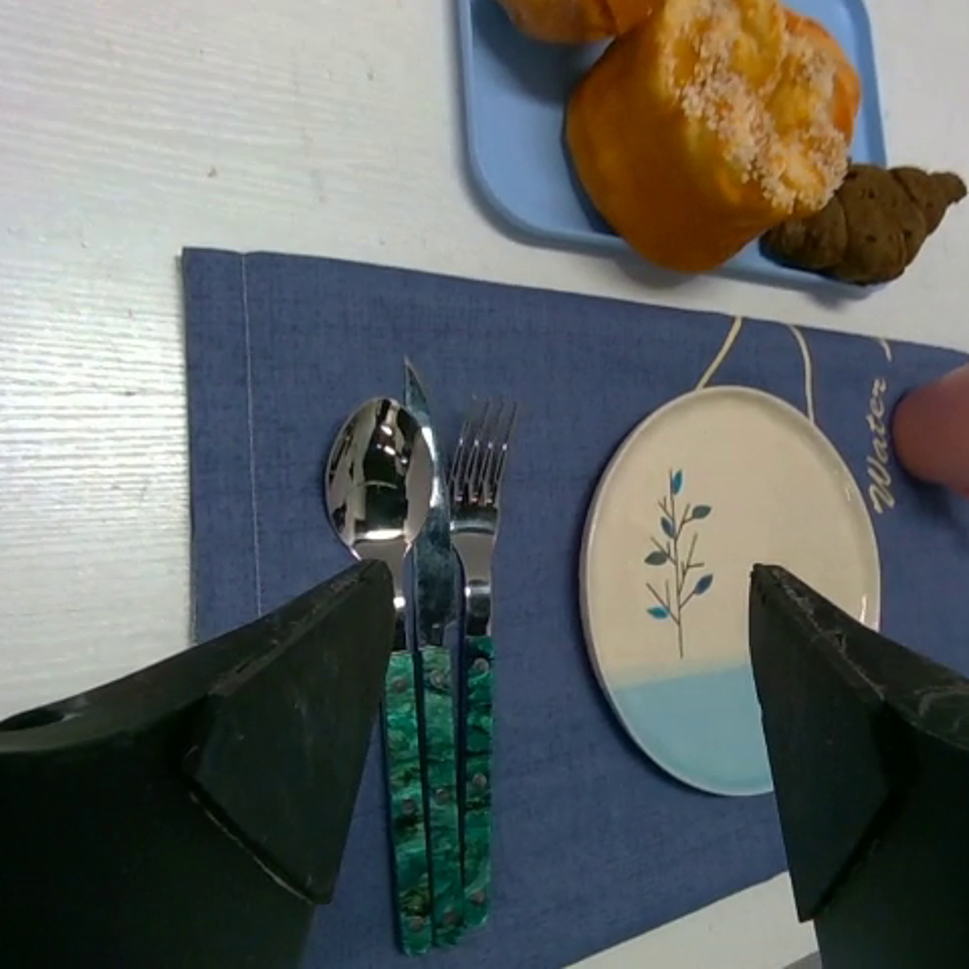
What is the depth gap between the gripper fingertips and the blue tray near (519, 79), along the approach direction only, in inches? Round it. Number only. 12
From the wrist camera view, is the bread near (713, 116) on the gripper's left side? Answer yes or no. no
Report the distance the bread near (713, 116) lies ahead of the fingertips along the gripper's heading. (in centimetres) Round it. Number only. 24
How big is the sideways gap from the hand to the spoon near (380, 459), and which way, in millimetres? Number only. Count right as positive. -75
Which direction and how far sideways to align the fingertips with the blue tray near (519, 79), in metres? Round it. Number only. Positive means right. -0.03
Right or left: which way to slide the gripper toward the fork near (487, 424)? left
